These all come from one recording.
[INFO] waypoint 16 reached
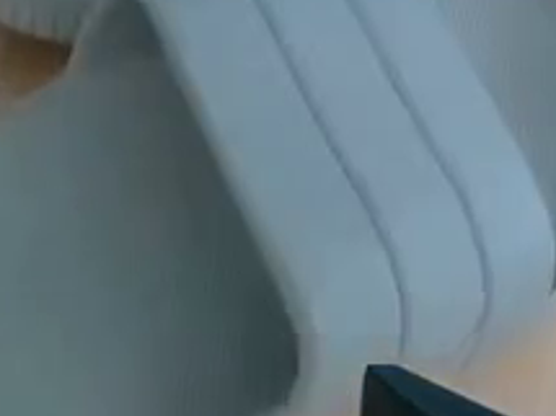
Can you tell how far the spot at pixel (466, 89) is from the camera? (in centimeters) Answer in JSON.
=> {"value_cm": 18.8}
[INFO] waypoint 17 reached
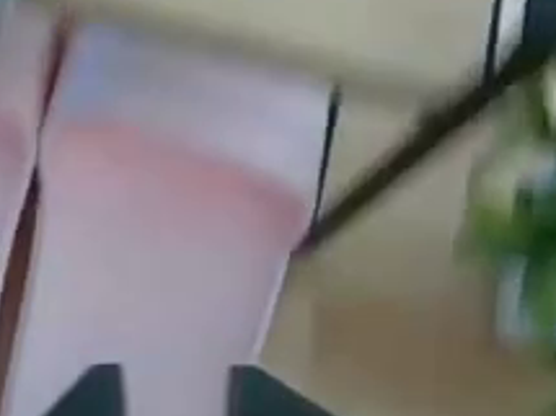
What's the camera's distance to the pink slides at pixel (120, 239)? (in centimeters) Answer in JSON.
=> {"value_cm": 28.9}
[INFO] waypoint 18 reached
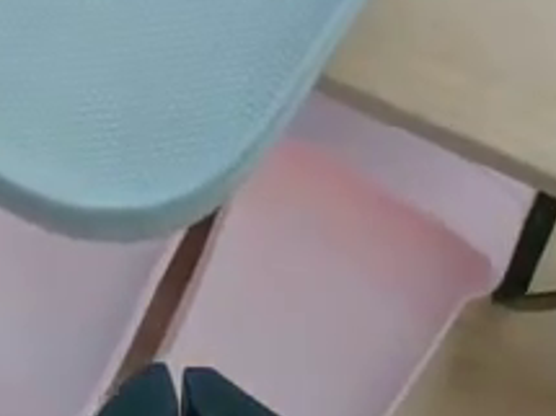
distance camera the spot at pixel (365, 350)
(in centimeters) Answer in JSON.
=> {"value_cm": 30.7}
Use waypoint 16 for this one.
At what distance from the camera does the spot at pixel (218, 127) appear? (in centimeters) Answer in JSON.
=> {"value_cm": 15.9}
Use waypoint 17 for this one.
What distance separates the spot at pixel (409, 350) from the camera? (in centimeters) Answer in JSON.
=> {"value_cm": 34.0}
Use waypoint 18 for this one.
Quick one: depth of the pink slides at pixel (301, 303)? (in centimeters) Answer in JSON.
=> {"value_cm": 30.0}
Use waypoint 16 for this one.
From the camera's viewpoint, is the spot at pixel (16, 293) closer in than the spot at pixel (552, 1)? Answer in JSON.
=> {"value": true}
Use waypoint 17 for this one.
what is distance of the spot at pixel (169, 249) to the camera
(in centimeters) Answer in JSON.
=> {"value_cm": 29.3}
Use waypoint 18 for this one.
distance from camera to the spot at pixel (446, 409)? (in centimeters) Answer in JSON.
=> {"value_cm": 33.2}
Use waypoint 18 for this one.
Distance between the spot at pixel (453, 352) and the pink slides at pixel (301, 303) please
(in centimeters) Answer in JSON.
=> {"value_cm": 7.1}
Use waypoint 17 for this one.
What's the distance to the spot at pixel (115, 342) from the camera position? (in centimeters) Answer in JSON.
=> {"value_cm": 28.0}
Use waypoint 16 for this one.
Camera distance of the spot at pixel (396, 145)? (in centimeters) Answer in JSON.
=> {"value_cm": 17.4}
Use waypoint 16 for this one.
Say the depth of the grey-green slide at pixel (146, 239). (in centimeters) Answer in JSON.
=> {"value_cm": 18.5}
